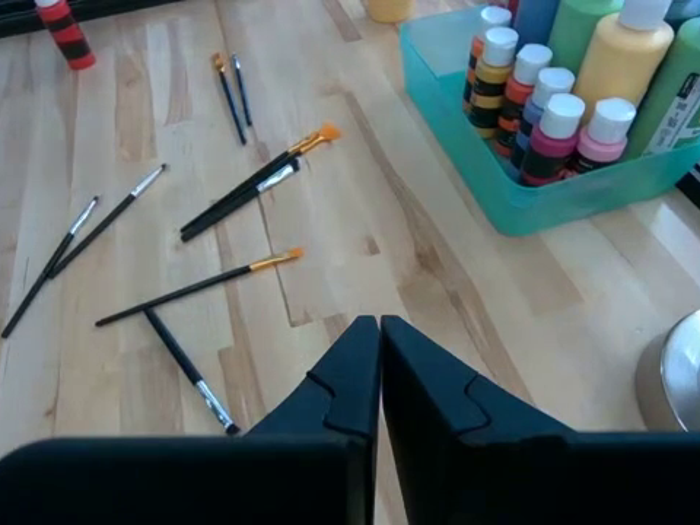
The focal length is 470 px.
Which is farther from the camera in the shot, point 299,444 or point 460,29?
point 460,29

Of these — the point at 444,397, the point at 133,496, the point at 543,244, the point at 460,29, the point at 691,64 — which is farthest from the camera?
the point at 460,29

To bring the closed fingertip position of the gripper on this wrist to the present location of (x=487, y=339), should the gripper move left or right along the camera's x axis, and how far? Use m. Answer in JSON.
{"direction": "right", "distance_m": 0.091}

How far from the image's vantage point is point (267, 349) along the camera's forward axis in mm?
347

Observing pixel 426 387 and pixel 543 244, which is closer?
pixel 426 387

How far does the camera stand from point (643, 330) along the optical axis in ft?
1.125

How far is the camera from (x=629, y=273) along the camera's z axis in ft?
1.219

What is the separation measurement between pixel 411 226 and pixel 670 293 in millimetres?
203

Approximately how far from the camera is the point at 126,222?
16.85 inches

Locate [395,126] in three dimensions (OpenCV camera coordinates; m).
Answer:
(0.047, -0.140, 0.486)

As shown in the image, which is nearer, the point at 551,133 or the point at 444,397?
the point at 444,397

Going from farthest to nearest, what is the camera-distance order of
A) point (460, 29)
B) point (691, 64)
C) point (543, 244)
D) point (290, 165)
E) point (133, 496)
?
point (460, 29) > point (290, 165) > point (543, 244) > point (691, 64) > point (133, 496)

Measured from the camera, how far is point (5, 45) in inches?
24.63

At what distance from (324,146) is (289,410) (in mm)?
430

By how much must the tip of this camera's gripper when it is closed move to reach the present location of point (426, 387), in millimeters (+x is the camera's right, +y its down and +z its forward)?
(3, 1, -37)

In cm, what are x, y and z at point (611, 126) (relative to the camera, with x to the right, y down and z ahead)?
(18.2, -9.5, 32.8)

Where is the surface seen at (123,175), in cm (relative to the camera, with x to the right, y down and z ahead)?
(-22.5, -8.6, 46.3)

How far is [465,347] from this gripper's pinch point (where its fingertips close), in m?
0.247

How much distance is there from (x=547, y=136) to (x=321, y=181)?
19.8 cm

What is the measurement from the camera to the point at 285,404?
0.215ft

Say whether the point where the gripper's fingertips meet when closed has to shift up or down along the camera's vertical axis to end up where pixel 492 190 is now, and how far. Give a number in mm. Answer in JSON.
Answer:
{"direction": "up", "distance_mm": 77}

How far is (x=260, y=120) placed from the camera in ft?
1.645

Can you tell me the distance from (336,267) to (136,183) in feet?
0.736

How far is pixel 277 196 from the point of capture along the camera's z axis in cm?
43.6

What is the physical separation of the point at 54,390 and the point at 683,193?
0.536m

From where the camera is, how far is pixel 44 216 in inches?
17.19

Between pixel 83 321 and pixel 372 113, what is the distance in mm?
337
